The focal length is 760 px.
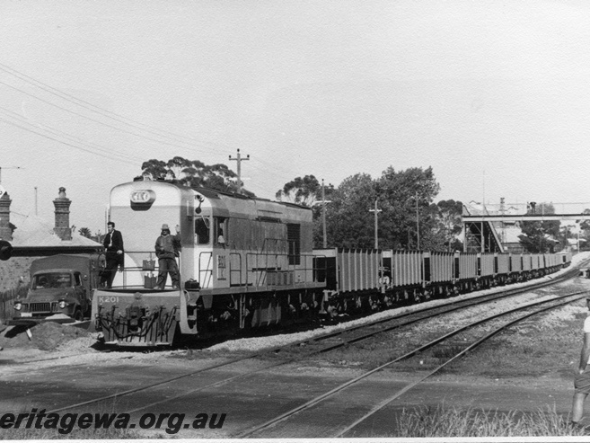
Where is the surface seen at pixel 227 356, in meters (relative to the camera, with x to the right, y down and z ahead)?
(-1.39, 2.78, 15.75)

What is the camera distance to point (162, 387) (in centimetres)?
1214

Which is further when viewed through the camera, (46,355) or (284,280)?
(284,280)

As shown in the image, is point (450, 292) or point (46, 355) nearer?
point (46, 355)

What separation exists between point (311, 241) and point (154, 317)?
9.08m

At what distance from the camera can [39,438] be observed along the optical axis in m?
9.78

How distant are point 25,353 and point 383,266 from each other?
19.3 m

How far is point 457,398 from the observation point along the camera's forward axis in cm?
1158

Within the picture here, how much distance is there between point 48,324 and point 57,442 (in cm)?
982

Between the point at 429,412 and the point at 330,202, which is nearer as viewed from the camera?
the point at 429,412

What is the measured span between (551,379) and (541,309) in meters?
14.0

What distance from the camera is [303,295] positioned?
2385cm

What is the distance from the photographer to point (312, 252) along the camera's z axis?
2452cm

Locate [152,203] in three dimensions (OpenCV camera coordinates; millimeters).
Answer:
(-3232, -406, 17238)

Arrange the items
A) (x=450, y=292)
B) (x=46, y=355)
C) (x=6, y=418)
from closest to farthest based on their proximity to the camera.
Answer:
(x=6, y=418) → (x=46, y=355) → (x=450, y=292)

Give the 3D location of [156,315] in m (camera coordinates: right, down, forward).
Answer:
(-2.93, 2.00, 16.16)

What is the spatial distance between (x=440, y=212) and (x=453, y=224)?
3130 millimetres

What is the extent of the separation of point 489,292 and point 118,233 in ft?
103

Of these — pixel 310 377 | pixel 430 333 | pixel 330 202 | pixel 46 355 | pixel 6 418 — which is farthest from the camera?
pixel 330 202

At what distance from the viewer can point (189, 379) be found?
42.2 ft

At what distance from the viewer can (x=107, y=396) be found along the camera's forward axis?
11.4 m

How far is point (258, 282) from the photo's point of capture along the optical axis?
1990 centimetres

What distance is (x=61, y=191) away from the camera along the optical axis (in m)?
23.4
